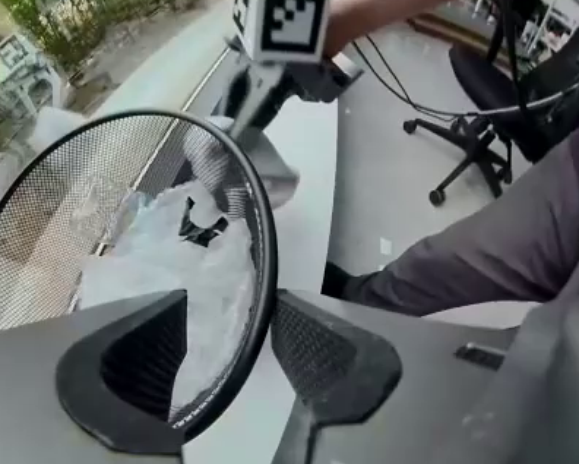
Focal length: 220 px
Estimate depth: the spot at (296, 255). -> About 35.7 centimetres from the camera.
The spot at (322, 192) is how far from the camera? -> Close to 39.8 centimetres.
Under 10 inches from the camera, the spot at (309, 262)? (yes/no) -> no
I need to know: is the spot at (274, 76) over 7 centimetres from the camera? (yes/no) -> yes
